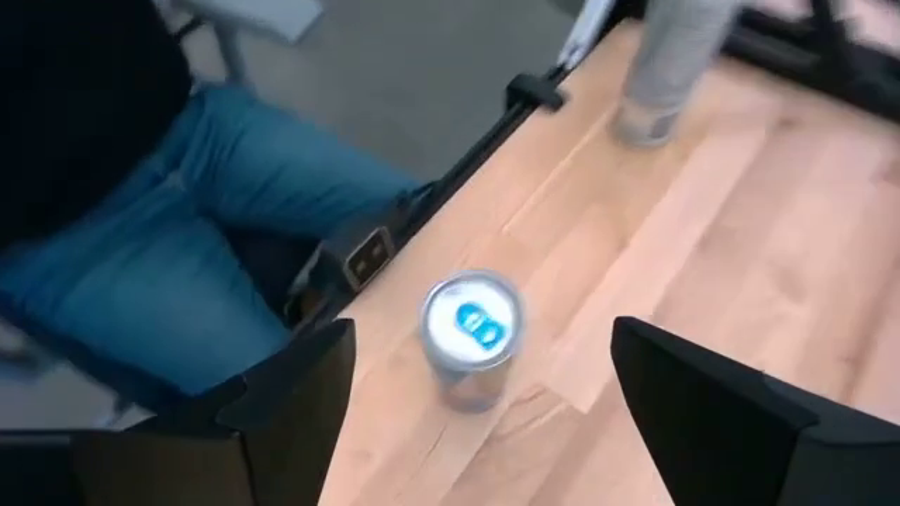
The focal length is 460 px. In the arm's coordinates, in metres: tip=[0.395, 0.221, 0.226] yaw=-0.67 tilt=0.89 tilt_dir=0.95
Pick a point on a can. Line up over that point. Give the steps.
Can: at (473, 315)
Going straight down, the gripper lands at: (480, 459)
Error right in the image ≈ -0.003 m
Error up in the image ≈ 0.049 m
Image right, in the arm's axes = (cos(yaw), sin(yaw)) = (cos(-0.67), sin(-0.67)) = (0.784, -0.621)
Image up, in the arm's axes = (-sin(yaw), cos(yaw)) = (0.621, 0.784)
Move = error right × image right + error up × image up = -0.003 × (0.784, -0.621) + 0.049 × (0.621, 0.784) = (0.028, 0.040) m
New position = tip + move = (0.395, 0.221) + (0.028, 0.040) = (0.423, 0.261) m
Distance to move = √(0.028² + 0.040²) = 0.049 m
Lined up before moving (within 0.02 m)? 0.049 ≥ 0.02, so no
